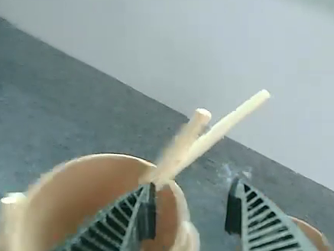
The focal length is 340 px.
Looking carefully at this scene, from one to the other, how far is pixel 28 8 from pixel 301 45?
460 mm

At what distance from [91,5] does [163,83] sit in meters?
0.159

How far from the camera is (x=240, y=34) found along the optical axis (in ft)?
1.389

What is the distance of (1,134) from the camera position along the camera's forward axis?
42.9cm

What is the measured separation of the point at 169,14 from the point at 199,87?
4.28 inches

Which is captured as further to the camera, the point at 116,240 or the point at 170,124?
the point at 170,124

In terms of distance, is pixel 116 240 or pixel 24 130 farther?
pixel 24 130

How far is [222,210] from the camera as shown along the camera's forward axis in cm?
39.7

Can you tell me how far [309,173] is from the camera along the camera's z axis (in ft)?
1.538

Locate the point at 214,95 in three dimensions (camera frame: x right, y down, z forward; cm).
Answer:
(6.8, -4.3, 49.0)

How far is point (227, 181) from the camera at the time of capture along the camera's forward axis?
433 mm

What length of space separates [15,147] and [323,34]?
0.374m

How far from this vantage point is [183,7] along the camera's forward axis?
44.7 centimetres

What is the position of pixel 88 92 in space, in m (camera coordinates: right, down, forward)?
(-0.117, -0.049, 0.518)

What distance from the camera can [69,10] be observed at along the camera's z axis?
0.555m

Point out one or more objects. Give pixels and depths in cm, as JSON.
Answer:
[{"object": "pale wall", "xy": [198, 32], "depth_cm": 45.3}]

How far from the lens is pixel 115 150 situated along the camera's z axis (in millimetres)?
440

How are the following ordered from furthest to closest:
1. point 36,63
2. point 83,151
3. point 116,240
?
point 36,63
point 83,151
point 116,240
